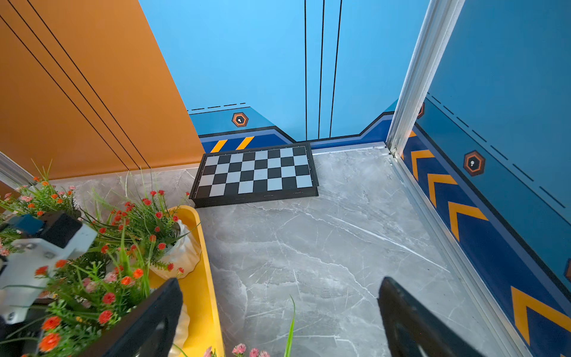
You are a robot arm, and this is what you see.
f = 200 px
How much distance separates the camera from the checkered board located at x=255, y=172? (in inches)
roughly 20.6 in
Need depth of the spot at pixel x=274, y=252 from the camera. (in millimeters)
roughly 417 mm
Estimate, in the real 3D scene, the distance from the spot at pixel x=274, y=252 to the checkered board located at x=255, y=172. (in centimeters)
roughly 19.5 cm
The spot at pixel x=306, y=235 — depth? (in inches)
roughly 17.1 in
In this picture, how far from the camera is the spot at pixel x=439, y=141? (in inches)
roughly 18.3 in
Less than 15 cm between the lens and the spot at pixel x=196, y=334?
nope
